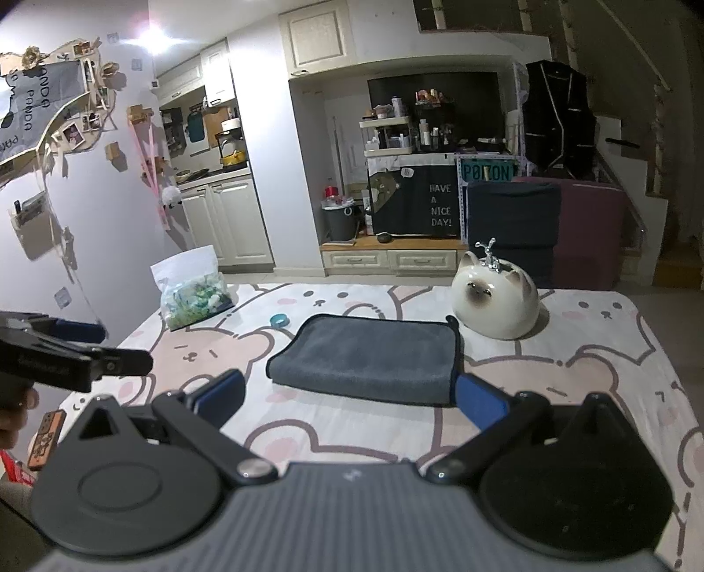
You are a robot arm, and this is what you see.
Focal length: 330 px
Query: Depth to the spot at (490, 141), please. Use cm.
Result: Around 196 cm
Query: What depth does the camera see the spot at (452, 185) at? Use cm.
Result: Around 198 cm
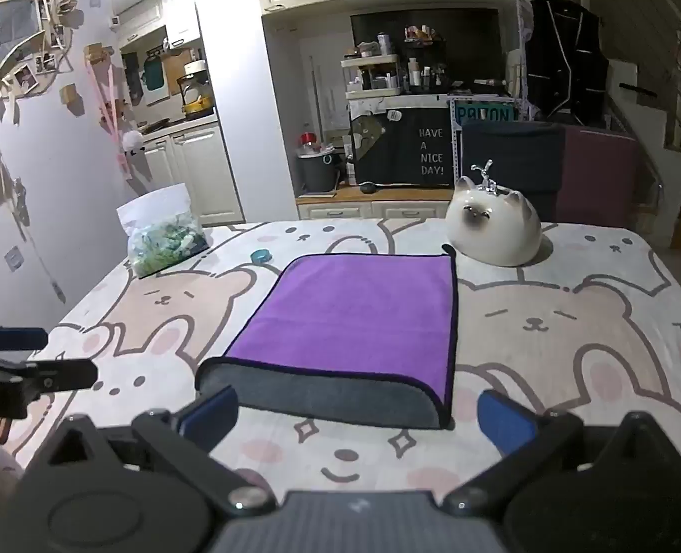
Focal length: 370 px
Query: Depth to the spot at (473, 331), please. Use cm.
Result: Around 46 cm
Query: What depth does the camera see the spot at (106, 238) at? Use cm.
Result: Around 110 cm
